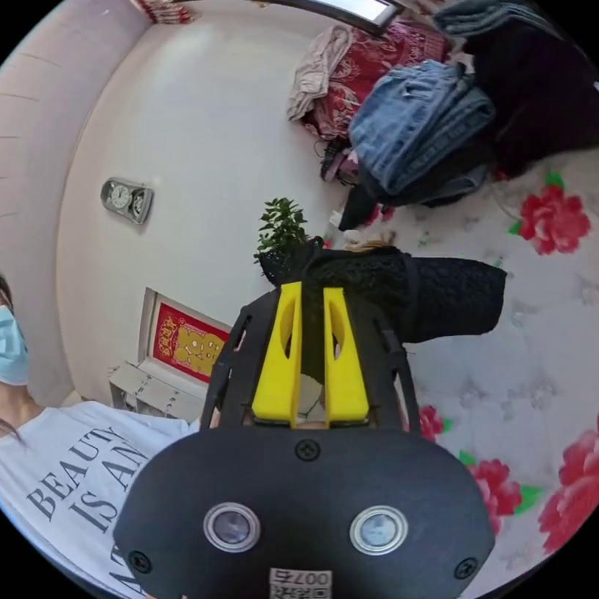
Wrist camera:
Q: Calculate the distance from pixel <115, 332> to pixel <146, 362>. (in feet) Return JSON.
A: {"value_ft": 1.6}
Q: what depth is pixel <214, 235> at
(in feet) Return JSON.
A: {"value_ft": 4.7}
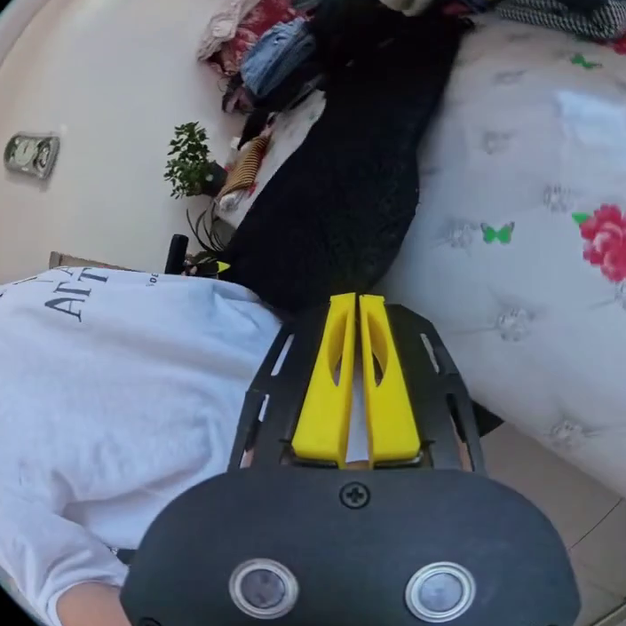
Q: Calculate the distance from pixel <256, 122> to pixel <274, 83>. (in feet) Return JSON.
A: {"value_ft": 1.8}
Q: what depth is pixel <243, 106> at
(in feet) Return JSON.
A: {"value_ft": 4.4}
